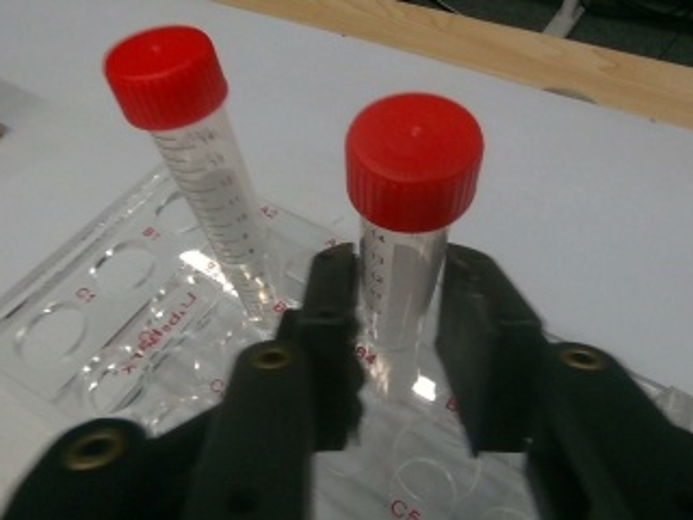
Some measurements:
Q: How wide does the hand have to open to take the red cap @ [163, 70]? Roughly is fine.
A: About 0.02 metres
